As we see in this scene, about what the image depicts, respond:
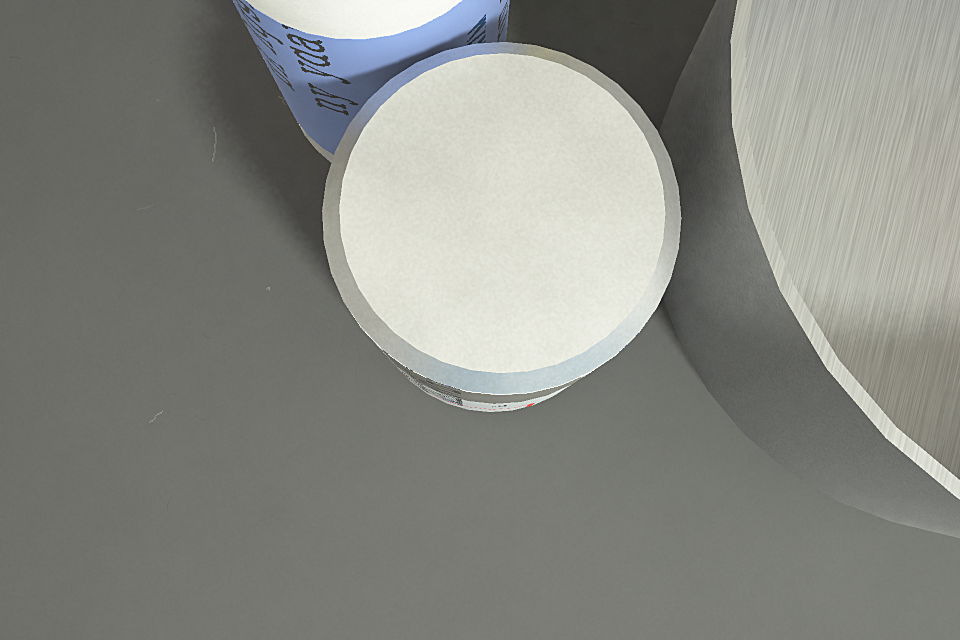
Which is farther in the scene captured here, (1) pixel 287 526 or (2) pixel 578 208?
(1) pixel 287 526

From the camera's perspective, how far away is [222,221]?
0.327m

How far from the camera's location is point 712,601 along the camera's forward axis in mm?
314

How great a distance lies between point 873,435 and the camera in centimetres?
21.1

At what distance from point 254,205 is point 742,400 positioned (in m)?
0.156

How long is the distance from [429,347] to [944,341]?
184 millimetres

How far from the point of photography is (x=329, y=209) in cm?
21.8

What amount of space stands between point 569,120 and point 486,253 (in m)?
0.032

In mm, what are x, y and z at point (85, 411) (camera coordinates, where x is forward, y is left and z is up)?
(319, 118, -27)

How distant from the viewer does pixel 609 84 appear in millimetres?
221

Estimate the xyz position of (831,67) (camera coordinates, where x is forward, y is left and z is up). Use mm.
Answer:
(330, -109, 78)

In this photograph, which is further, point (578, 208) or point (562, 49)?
point (562, 49)

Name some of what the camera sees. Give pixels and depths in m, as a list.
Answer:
- can [501,222]: 0.215 m

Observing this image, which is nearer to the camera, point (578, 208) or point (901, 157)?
point (578, 208)

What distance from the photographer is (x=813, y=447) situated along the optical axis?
0.862 ft

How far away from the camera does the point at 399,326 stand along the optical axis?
0.698 ft

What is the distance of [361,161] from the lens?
0.711 feet

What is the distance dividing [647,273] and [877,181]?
0.146 meters
